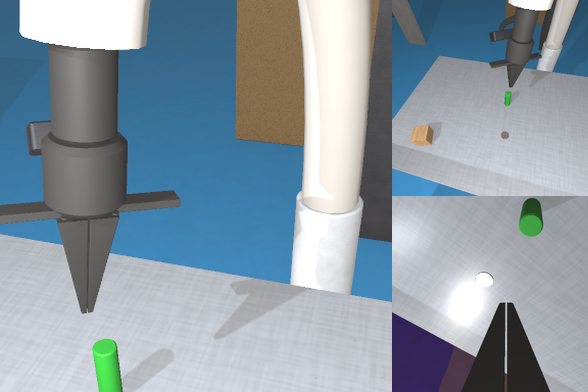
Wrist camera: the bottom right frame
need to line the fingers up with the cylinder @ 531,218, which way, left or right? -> The cylinder @ 531,218? right.
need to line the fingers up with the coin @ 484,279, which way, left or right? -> The coin @ 484,279? left.
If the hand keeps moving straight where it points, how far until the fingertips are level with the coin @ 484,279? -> Around 140 millimeters forward.
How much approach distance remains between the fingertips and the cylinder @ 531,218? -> Approx. 65 millimeters.
